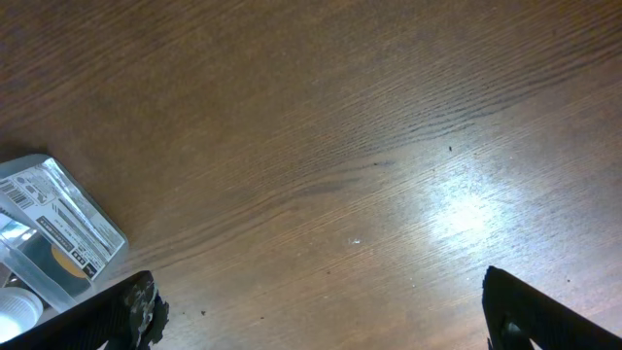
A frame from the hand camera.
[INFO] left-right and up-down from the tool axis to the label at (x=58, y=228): left by 181 mm; down by 59 mm
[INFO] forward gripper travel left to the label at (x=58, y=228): 115 mm
